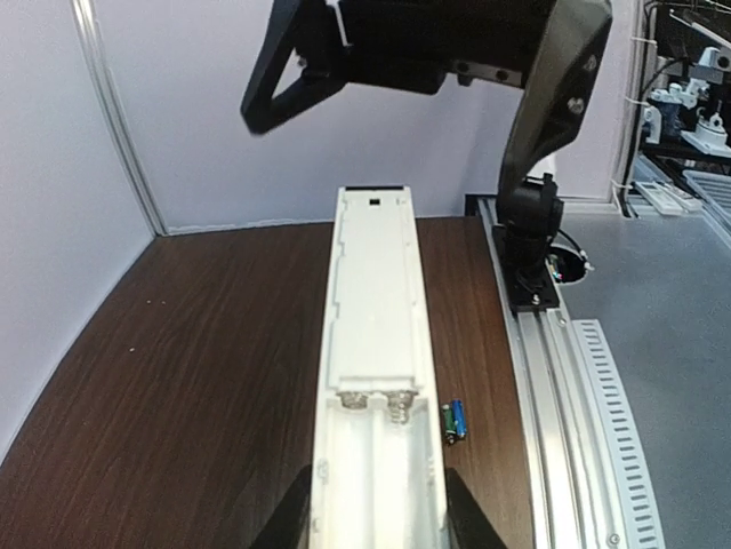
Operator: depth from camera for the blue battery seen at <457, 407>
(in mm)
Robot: 379
